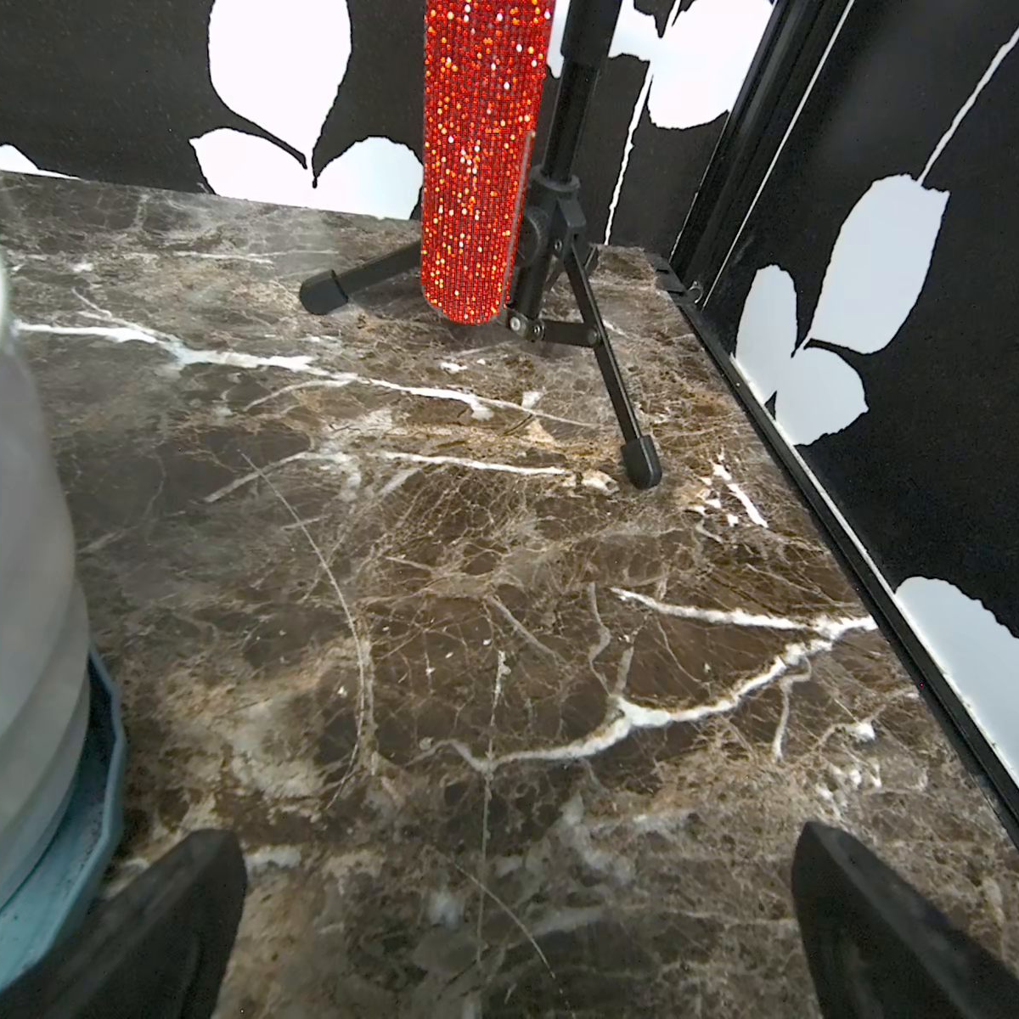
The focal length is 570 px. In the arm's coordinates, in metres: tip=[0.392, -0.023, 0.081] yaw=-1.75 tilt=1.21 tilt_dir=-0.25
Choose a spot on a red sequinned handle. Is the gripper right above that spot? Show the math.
Red sequinned handle: at (486, 36)
Going straight down, the gripper lands at: (463, 931)
Gap right in the picture ≈ -0.021 m (as if seen from straight overhead; perspective puts the point's pixel right of the landing spot)
Gap up in the picture ≈ 0.180 m
Picture right, in the arm's axes = (cos(yaw), sin(yaw)) = (cos(-1.75), sin(-1.75)) = (-0.178, -0.984)
Picture up, in the arm's axes = (-sin(yaw), cos(yaw)) = (0.984, -0.178)
Move = gap right * picture right + gap up * picture up = -0.021 * (-0.178, -0.984) + 0.180 * (0.984, -0.178) = (0.181, -0.011) m
New position = tip + move = (0.392, -0.023) + (0.181, -0.011) = (0.573, -0.034) m
Length of the move = sqrt(0.181^2 + (-0.011)^2) = 0.181 m
Lined up (within 0.02 m)? 0.181 >= 0.02, so no
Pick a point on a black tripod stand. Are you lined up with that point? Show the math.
Black tripod stand: at (554, 245)
Going straight down, the gripper lands at: (463, 931)
Gap right in the picture ≈ 0.019 m
Gap up in the picture ≈ 0.233 m
Picture right, in the arm's axes = (cos(yaw), sin(yaw)) = (cos(-1.75), sin(-1.75)) = (-0.178, -0.984)
Picture up, in the arm's axes = (-sin(yaw), cos(yaw)) = (0.984, -0.178)
Move = gap right * picture right + gap up * picture up = 0.019 * (-0.178, -0.984) + 0.233 * (0.984, -0.178) = (0.226, -0.060) m
New position = tip + move = (0.392, -0.023) + (0.226, -0.060) = (0.618, -0.083) m
Length of the move = sqrt(0.226^2 + (-0.060)^2) = 0.234 m
Lined up (within 0.02 m)? 0.234 >= 0.02, so no
